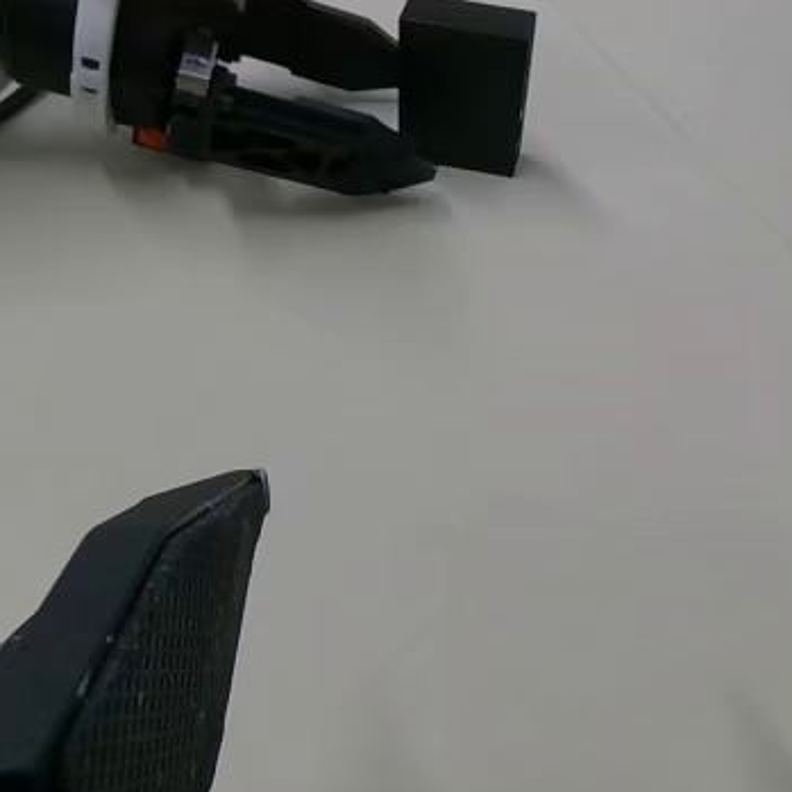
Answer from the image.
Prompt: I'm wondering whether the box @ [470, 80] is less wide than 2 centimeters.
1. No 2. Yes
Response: 1. No

